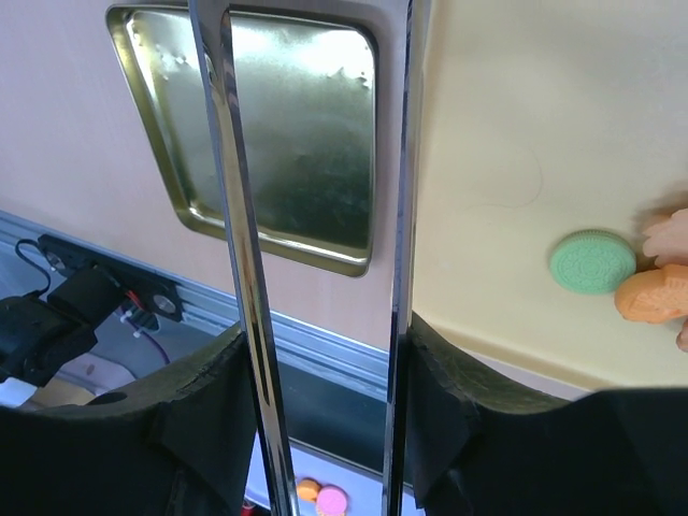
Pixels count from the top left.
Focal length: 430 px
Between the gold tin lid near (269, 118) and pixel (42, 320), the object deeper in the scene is pixel (42, 320).
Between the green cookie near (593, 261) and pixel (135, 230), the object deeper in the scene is pixel (135, 230).
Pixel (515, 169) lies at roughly 23.0 centimeters from the camera.
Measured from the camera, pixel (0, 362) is 38.5 centimeters away.
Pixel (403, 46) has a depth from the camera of 21.2 centimeters.
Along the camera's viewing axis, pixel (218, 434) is 8.6 centimeters out.
